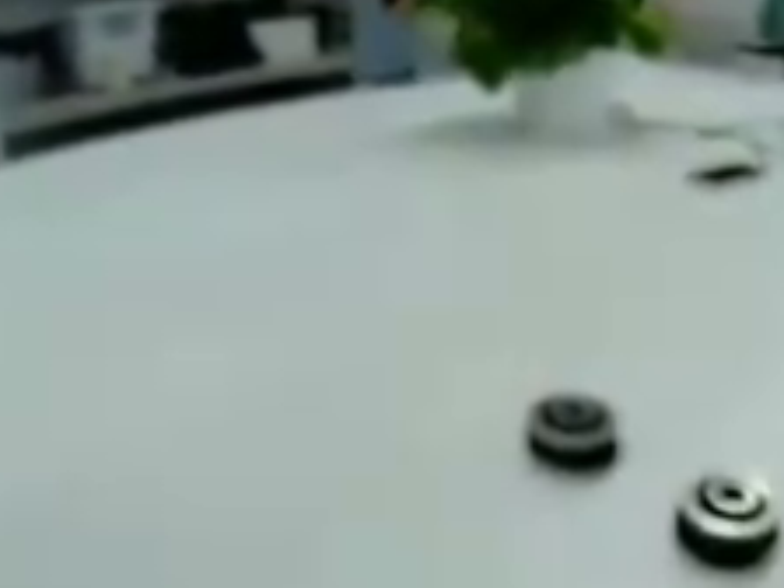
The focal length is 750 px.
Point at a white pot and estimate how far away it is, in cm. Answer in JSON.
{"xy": [572, 103], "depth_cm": 96.8}
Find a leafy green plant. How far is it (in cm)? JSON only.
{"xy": [533, 5], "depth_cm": 89.9}
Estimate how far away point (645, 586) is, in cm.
26.1
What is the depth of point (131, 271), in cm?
54.7
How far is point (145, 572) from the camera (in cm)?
26.1
